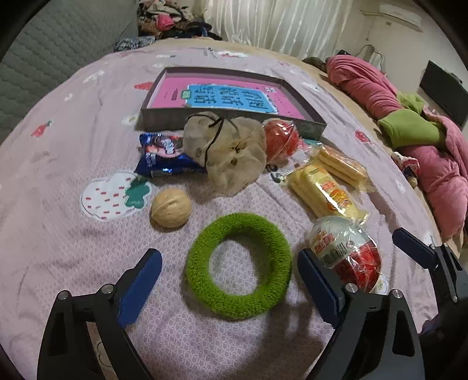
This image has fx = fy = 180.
1. So which is further, the yellow cake packet at (x=325, y=194) or the biscuit packet at (x=341, y=165)?
The biscuit packet
2. The pink liner at (x=231, y=96) to the yellow cake packet at (x=325, y=194), how far?
270 mm
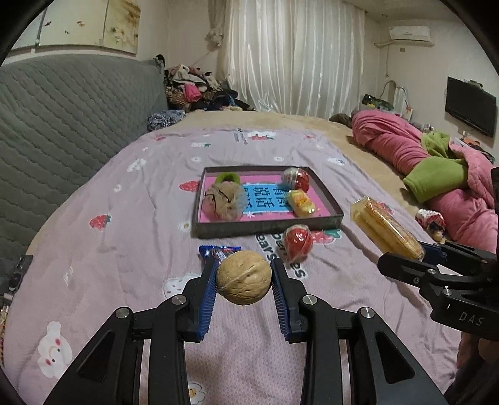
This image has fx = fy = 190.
3. So which is further, the tray at (x=268, y=225) or the walnut at (x=244, y=277)?
The tray
4. The tray at (x=268, y=225) to the blue packet at (x=218, y=251), how far?
112 mm
